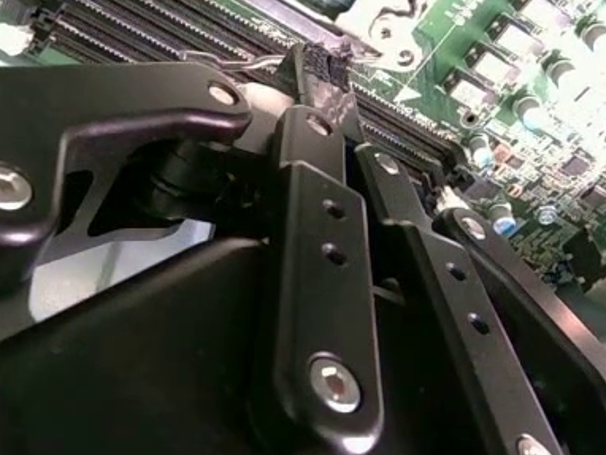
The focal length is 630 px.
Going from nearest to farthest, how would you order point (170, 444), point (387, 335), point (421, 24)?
point (170, 444) < point (387, 335) < point (421, 24)

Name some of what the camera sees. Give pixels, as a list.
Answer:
- thin wire lever [259, 67]

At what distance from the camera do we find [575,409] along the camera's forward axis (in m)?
0.105

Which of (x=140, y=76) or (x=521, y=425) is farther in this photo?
(x=140, y=76)

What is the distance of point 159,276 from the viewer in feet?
0.268

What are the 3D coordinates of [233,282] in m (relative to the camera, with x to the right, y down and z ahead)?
(-0.010, 0.008, 0.087)

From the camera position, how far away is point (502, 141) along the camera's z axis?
217mm

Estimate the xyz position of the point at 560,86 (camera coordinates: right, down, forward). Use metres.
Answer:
(0.079, -0.043, 0.196)

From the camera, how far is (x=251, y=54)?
0.637 feet

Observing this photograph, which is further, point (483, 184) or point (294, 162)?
point (483, 184)

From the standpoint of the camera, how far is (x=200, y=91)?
0.115m

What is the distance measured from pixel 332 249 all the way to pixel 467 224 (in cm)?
4.9

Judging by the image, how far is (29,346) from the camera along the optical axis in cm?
6.3

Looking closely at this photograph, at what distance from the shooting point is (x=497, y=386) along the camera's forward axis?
8.4cm

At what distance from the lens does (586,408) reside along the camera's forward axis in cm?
10.3

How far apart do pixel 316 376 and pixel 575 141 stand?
180mm

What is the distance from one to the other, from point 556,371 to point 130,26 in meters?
0.149
